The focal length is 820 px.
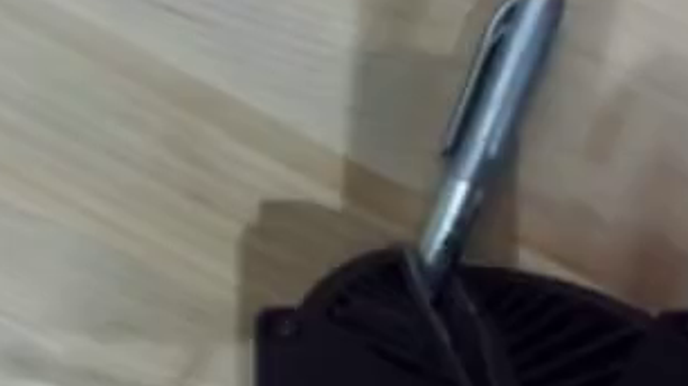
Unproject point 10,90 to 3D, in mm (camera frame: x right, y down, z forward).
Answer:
(-82, -25, 194)

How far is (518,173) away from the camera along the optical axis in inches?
8.37

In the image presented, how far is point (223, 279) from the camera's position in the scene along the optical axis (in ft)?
0.69

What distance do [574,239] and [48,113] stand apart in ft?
0.45

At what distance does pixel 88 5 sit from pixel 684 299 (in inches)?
6.65

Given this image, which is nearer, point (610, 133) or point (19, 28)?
point (19, 28)

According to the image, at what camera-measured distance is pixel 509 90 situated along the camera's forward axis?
0.630 feet

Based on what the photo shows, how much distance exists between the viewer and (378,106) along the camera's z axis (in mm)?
205

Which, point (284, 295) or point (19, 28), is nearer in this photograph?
point (19, 28)

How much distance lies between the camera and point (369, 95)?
204 millimetres

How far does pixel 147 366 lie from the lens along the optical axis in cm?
21.4

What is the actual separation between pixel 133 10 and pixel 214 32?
0.79 inches

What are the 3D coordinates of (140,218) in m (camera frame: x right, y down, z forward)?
(-0.052, 0.007, 0.205)

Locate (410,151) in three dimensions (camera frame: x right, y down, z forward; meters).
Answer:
(0.016, -0.010, 0.208)

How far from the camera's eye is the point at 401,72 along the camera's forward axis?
204mm

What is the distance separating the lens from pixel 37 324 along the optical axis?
8.20 inches

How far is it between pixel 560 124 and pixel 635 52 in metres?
0.02

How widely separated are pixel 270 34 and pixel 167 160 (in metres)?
0.04

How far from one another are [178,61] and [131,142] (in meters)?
0.02

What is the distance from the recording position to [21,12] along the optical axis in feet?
0.63
